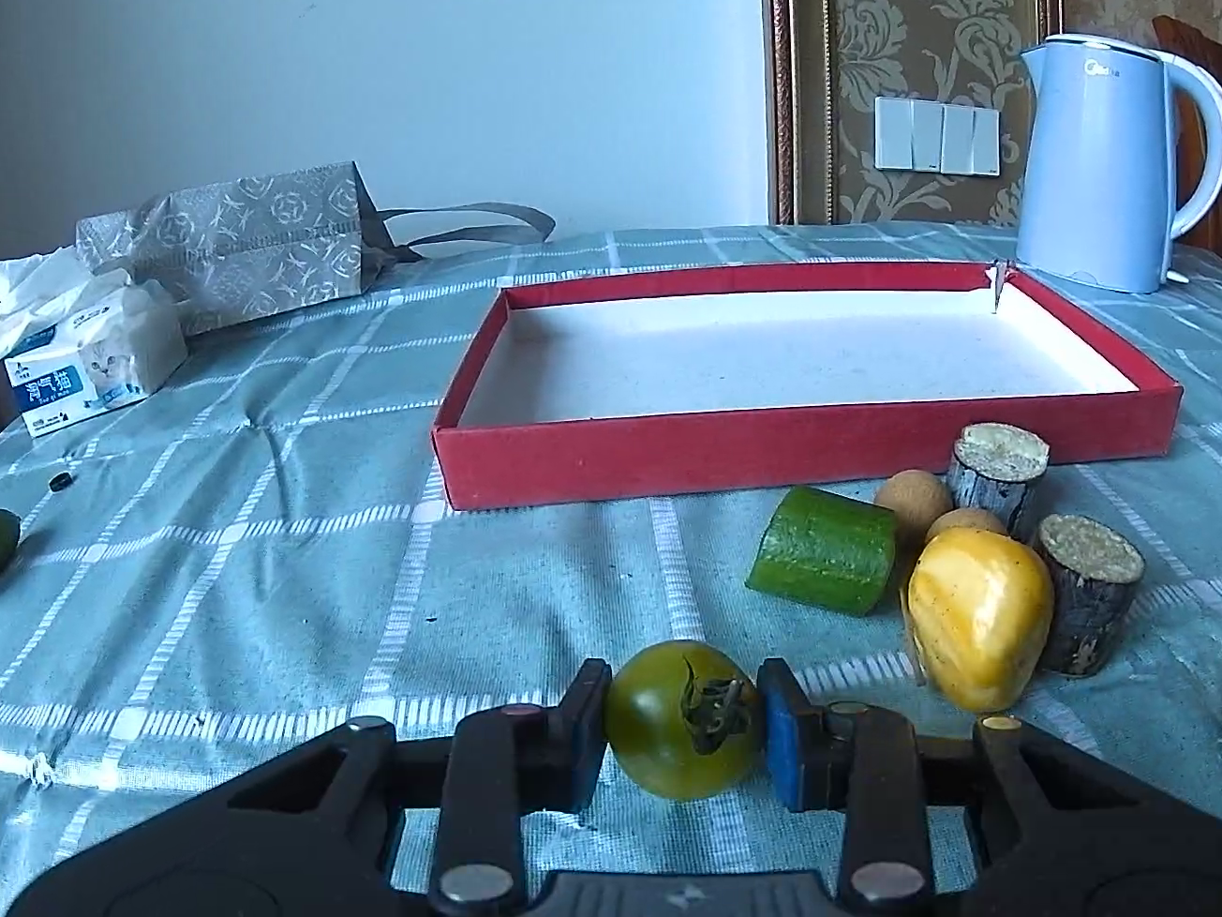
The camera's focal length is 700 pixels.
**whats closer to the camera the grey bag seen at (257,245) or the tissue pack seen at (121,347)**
the tissue pack

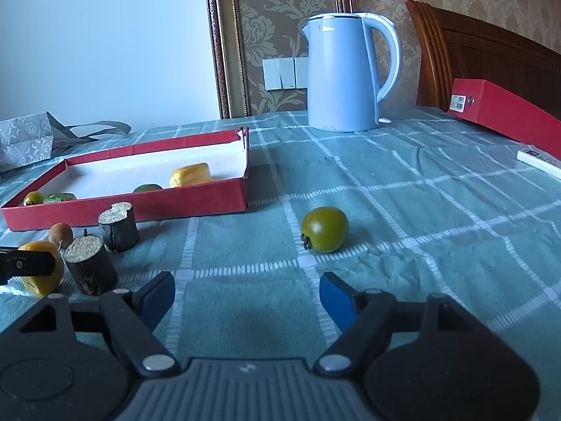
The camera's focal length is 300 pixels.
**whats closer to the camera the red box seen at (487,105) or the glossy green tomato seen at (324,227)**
the glossy green tomato

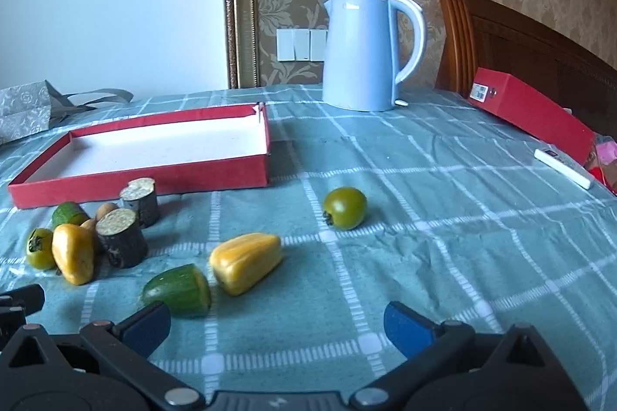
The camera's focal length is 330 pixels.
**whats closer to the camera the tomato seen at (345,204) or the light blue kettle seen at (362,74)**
the tomato

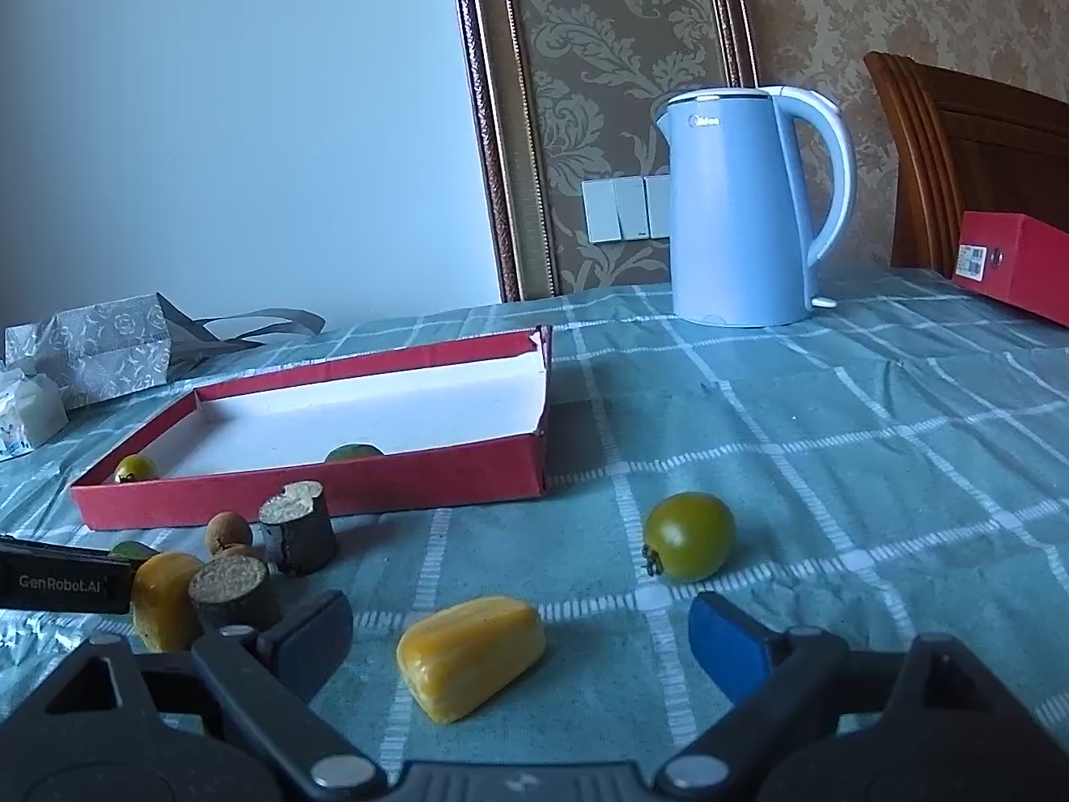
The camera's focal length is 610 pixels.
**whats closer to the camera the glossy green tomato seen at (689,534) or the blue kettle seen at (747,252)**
the glossy green tomato

